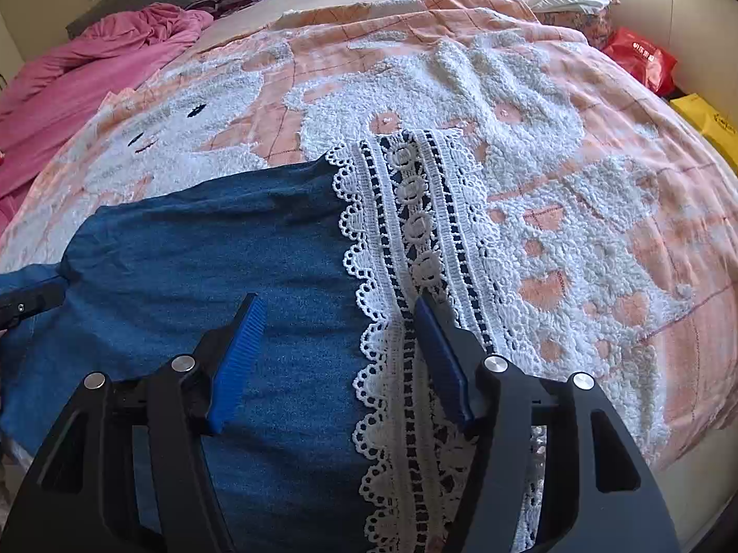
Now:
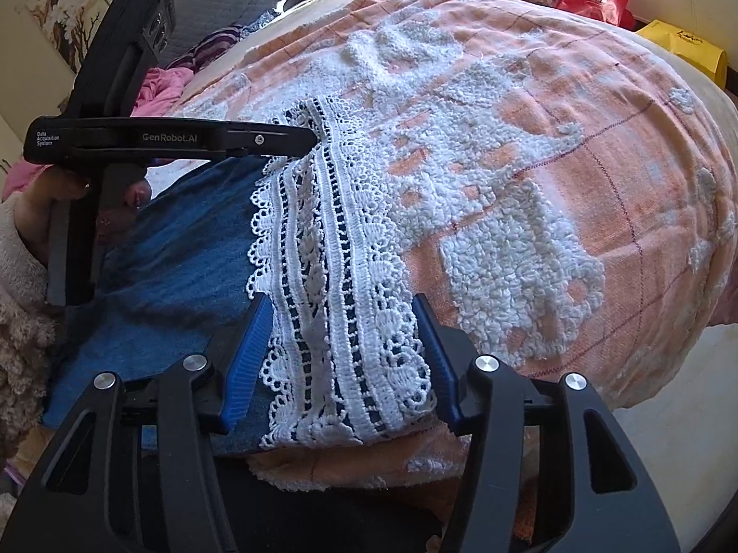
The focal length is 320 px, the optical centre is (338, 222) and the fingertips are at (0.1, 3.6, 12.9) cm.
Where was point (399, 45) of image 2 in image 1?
[508, 85]
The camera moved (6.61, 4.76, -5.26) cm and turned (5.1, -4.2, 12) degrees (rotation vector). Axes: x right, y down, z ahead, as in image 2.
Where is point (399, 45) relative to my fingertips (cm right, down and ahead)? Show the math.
In image 1: (508, 85)
Lens distortion: too large to triangulate
Depth ≈ 25.4 cm
Right of the camera ≈ 5.5 cm
Down from the camera ≈ -16.0 cm
From the fingertips = (right, down, depth) - fingertips = (5.5, -16.0, 25.4) - (0.1, 3.6, 12.9) = (5.4, -19.6, 12.5) cm
Would the fingertips close on that exact spot? no
